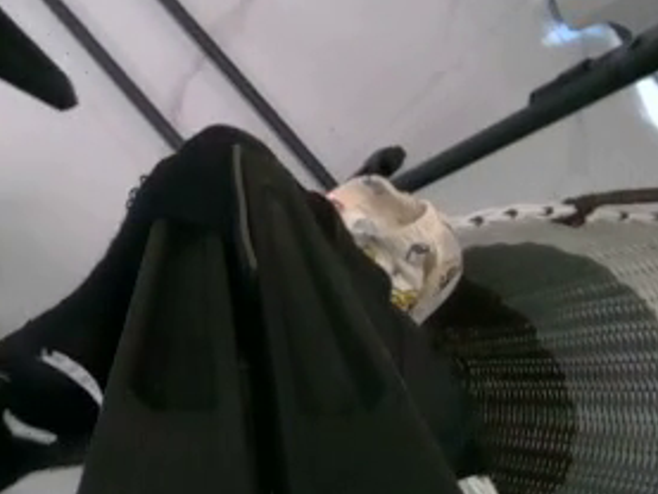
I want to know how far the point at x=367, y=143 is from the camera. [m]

1.193 metres

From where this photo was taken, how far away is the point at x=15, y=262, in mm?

895 millimetres

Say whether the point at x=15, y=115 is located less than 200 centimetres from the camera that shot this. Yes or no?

yes

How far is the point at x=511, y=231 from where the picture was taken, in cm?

71.5 centimetres

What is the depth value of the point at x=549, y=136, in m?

1.371 metres

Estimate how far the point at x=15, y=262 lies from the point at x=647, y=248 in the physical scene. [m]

0.685 metres

